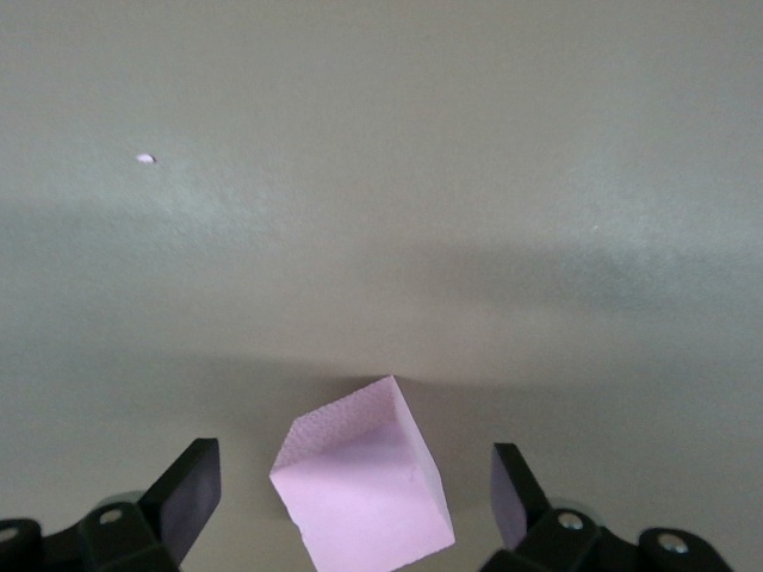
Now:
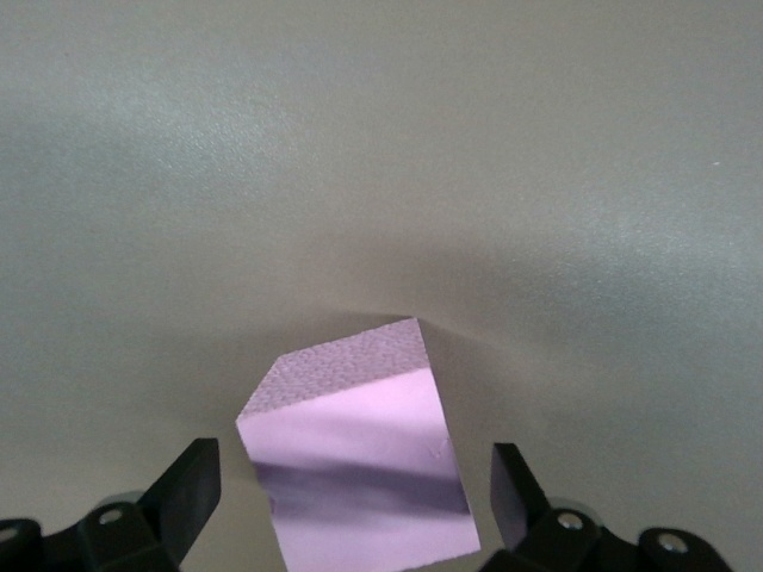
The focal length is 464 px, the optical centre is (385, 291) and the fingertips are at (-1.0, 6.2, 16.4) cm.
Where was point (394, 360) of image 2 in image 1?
[374, 415]
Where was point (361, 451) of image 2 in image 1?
[358, 484]
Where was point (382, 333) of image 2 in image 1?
[367, 391]
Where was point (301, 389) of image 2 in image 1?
[311, 445]
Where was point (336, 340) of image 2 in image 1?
[335, 401]
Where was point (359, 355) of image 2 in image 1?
[351, 413]
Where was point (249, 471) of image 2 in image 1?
[284, 512]
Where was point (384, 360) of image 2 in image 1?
[368, 416]
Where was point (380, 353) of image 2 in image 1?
[366, 410]
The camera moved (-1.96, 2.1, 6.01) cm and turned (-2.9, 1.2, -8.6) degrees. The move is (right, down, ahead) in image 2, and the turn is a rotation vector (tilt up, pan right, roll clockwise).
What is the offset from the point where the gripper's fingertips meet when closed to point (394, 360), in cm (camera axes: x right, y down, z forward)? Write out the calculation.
Same point in image 1: (374, 415)
Lens distortion: small
Without the rotation = (374, 415) rotated by (2.9, -1.2, 8.6) degrees = (348, 387)
Parallax in x = 348 - 394 = -46 px
Pixels from centre = 348 - 385 = -37 px
Depth = (focal length * move right - pixels from centre * move ahead) / parallax = (464 * (-1.96) - (-37) * 6.01) / (-46) = (-909.44 - (-222.37)) / (-46) = -687.07 / (-46) = 14.9 cm
Right of the camera = (x - centre x) * depth / focal length = (394 - 385) * 14.9 / 464 = 0.3 cm
Down from the camera = (y - centre y) * depth / focal length = (360 - 291) * 14.9 / 464 = 2.2 cm
From the fingertips = (right, down, depth) - fingertips = (0.3, 2.2, 14.9) - (-1.0, 6.2, 16.4) = (1.3, -4.0, -1.5) cm
Between the fingers? no
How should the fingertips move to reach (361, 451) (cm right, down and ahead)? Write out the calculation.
Same point in image 1: (358, 484)
Lens distortion: small
Without the rotation = (358, 484) rotated by (2.9, -1.2, 8.6) degrees = (323, 451)
Parallax in x = 323 - 361 = -38 px
Pixels from centre = 323 - 385 = -62 px
Depth = (focal length * move right - pixels from centre * move ahead) / parallax = (464 * (-1.96) - (-62) * 6.01) / (-38) = (-909.44 - (-372.62)) / (-38) = -536.82 / (-38) = 14.1 cm
Right of the camera = (x - centre x) * depth / focal length = (361 - 385) * 14.1 / 464 = -0.7 cm
Down from the camera = (y - centre y) * depth / focal length = (451 - 291) * 14.1 / 464 = 4.9 cm
From the fingertips = (right, down, depth) - fingertips = (-0.7, 4.9, 14.1) - (-1.0, 6.2, 16.4) = (0.3, -1.3, -2.3) cm
Between the fingers? maybe
